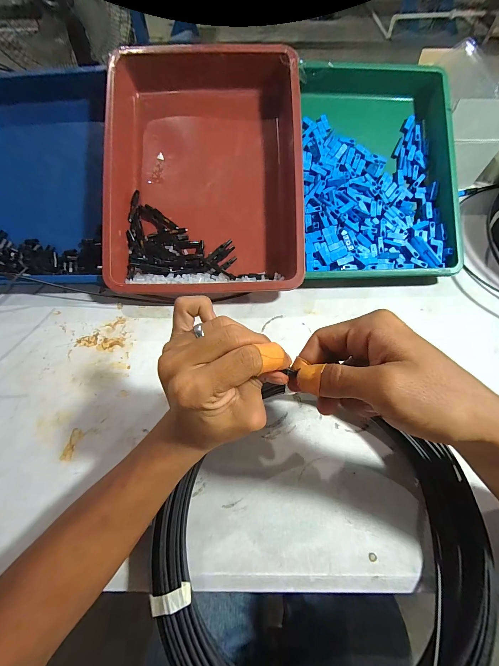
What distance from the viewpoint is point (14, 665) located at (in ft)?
0.58

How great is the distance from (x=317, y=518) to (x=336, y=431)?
0.09 meters

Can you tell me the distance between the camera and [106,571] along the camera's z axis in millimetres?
208

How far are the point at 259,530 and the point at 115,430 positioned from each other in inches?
7.32

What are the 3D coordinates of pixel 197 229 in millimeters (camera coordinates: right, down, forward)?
(-78, -156, 407)

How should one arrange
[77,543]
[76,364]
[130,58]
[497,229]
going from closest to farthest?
[77,543]
[76,364]
[130,58]
[497,229]

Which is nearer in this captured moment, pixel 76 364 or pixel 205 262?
pixel 76 364

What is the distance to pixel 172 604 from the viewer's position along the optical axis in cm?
20.5

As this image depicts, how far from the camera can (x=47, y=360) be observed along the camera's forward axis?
344 millimetres

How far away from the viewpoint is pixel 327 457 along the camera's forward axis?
11.48 inches

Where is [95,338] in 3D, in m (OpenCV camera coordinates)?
(-0.206, 0.007, 0.359)

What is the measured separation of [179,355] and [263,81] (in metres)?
0.45

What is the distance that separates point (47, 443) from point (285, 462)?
0.26 metres

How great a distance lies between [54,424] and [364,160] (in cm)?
55.1

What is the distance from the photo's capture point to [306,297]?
1.272ft

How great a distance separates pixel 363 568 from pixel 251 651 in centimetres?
23.6

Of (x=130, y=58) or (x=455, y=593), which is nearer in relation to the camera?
(x=455, y=593)

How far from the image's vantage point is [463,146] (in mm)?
450

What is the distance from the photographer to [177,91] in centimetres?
42.1

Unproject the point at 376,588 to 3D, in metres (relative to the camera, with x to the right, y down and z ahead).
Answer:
(0.113, 0.228, 0.240)

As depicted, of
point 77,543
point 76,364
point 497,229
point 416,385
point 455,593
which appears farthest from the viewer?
point 497,229

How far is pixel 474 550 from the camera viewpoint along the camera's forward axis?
22.4 centimetres
